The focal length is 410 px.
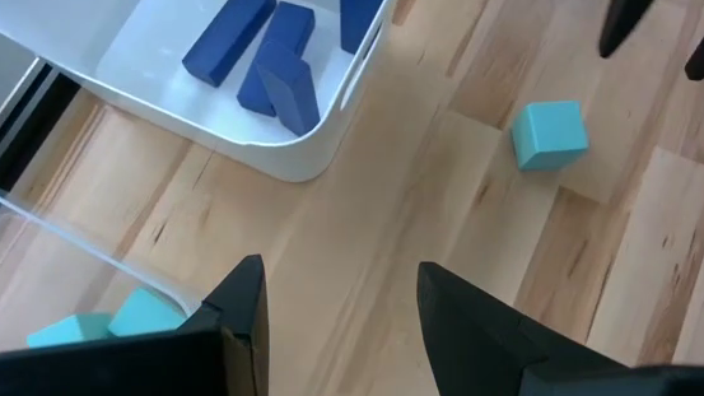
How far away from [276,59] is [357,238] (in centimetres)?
11.3

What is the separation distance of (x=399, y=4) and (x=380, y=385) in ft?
0.830

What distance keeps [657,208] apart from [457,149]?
0.124 meters

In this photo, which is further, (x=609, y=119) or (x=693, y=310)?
(x=609, y=119)

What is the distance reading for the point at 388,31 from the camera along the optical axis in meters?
0.272

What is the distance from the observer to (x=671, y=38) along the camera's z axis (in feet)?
0.935

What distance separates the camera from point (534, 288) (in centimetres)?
24.2

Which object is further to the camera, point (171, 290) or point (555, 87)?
point (555, 87)

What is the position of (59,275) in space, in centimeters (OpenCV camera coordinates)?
(-18.3, 4.9, 24.8)

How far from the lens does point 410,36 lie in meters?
0.290

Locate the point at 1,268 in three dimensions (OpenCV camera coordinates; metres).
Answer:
(-0.222, 0.044, 0.249)

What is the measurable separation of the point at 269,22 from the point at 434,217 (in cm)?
17.6

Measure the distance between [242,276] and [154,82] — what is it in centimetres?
24.6

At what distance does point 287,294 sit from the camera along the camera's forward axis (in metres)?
0.243

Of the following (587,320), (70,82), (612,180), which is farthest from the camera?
(70,82)

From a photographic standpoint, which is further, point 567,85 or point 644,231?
point 567,85

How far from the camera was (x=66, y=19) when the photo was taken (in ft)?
0.822

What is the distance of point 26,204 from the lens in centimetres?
26.1

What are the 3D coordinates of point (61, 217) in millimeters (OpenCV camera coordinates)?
(-188, 12, 259)

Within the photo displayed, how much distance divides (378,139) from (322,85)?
0.173 feet

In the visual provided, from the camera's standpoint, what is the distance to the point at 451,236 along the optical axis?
0.825ft

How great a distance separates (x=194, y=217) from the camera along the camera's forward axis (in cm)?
25.7

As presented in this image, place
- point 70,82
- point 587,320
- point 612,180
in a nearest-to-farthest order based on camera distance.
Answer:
1. point 587,320
2. point 612,180
3. point 70,82
